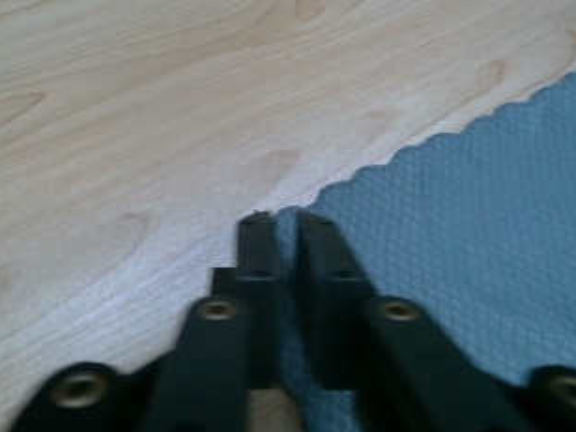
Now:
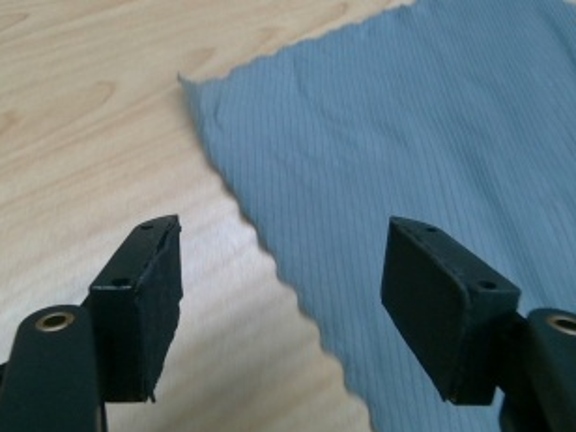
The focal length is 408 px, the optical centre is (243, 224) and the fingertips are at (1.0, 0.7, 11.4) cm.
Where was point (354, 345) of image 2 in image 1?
out of view
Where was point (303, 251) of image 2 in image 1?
out of view
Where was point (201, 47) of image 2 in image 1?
[278, 149]
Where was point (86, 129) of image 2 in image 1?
[101, 304]
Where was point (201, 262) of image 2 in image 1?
out of view
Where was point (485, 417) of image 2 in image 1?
out of view
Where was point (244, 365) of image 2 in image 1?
out of view
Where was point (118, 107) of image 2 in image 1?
[152, 262]
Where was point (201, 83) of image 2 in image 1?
[276, 217]
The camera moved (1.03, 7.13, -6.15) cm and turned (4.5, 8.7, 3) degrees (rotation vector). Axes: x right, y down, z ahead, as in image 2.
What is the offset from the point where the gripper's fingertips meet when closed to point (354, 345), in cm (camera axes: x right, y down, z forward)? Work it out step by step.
Same point in image 1: out of view, so can't triangulate
Depth by eye ≈ 13.0 cm
Right of the camera = (x − centre x) × depth / focal length = (354 − 243) × 13.0 / 408 = 3.5 cm
Down from the camera = (y − centre y) × depth / focal length = (345 − 224) × 13.0 / 408 = 3.9 cm
From the fingertips = (right, down, depth) − fingertips = (3.5, 3.9, 13.0) − (1.0, 0.7, 11.4) = (2.5, 3.2, 1.6) cm
Between the fingers? no
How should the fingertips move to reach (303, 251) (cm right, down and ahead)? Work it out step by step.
Same point in image 1: out of view, so can't triangulate
Depth by eye ≈ 14.5 cm
Right of the camera = (x − centre x) × depth / focal length = (303 − 243) × 14.5 / 408 = 2.1 cm
Down from the camera = (y − centre y) × depth / focal length = (251 − 224) × 14.5 / 408 = 1.0 cm
From the fingertips = (right, down, depth) − fingertips = (2.1, 1.0, 14.5) − (1.0, 0.7, 11.4) = (1.1, 0.3, 3.1) cm
Between the fingers? no
